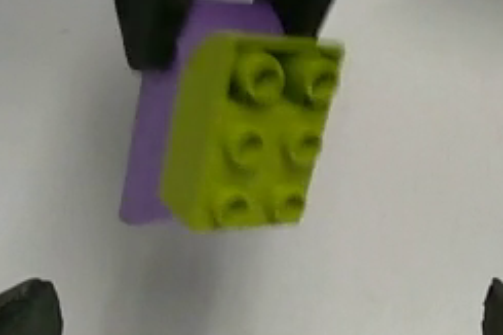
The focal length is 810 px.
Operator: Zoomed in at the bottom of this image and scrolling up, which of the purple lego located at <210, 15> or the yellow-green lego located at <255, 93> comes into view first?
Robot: The yellow-green lego
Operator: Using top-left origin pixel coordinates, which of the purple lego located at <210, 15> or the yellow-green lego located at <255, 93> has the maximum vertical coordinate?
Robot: The yellow-green lego
